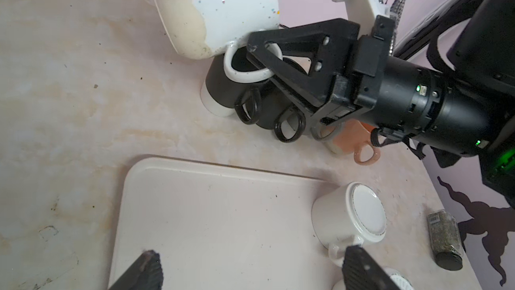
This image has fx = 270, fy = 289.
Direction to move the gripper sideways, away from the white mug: left.
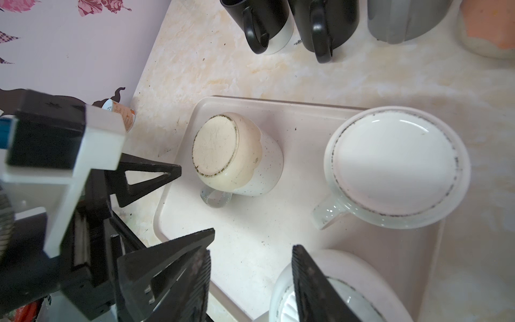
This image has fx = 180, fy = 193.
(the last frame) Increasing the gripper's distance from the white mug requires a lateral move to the left.
